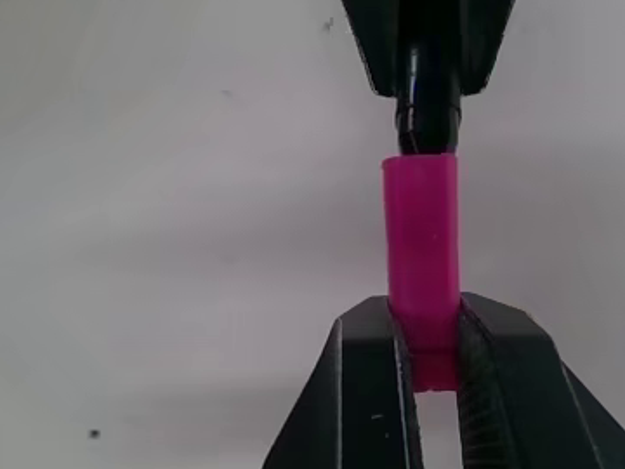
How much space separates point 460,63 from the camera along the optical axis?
0.094 meters

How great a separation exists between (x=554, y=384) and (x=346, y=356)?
22mm

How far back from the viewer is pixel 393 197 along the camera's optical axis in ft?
0.299

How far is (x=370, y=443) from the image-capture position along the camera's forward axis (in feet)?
0.207

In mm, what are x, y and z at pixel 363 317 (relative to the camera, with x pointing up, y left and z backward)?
(-11, -7, -88)

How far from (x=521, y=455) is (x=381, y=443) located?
0.51 inches

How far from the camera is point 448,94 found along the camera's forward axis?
0.094 meters

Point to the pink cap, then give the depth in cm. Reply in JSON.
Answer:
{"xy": [422, 252], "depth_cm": 9.1}

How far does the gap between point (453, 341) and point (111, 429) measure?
0.301ft

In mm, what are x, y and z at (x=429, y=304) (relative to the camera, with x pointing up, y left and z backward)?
(-9, -16, -91)

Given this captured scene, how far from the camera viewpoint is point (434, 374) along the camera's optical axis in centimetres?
9.0

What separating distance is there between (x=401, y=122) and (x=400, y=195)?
0.036 feet

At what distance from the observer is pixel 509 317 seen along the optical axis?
0.274ft

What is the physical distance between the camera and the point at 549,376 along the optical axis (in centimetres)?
7.0

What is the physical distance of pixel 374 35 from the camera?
0.092 m
